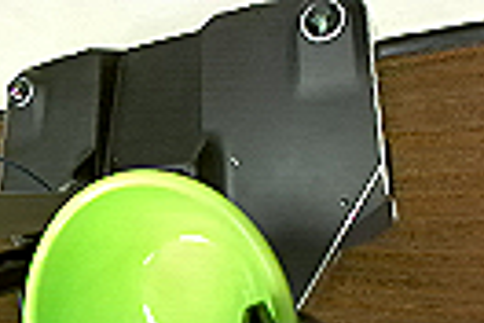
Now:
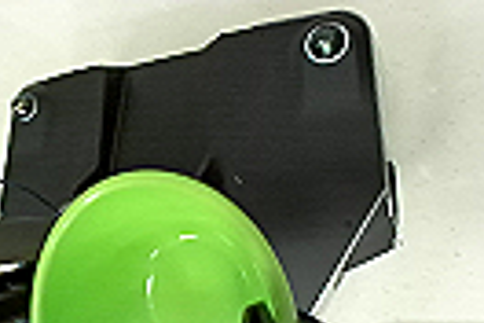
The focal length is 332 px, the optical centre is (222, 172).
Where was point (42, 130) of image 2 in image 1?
[38, 114]
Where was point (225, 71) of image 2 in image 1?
[220, 52]
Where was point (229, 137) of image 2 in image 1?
[224, 119]
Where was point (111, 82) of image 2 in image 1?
[107, 66]
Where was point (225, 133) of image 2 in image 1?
[221, 115]
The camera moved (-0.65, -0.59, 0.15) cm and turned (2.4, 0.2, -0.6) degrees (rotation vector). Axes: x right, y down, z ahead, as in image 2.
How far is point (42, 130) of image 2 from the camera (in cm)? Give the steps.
In image 1: (38, 114)
Lens distortion: small
Without the rotation = (38, 114) rotated by (-2.4, -0.2, 0.6) degrees = (38, 126)
Parallax in x = 38 - 42 = -4 px, too small to triangulate
Depth by eye ~ 60.4 cm
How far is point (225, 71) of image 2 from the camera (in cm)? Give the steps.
In image 1: (220, 52)
Lens distortion: small
Without the rotation = (220, 52) rotated by (-2.4, -0.2, 0.6) degrees = (220, 67)
Parallax in x = 220 - 225 = -5 px, too small to triangulate
Depth by eye ~ 47.2 cm
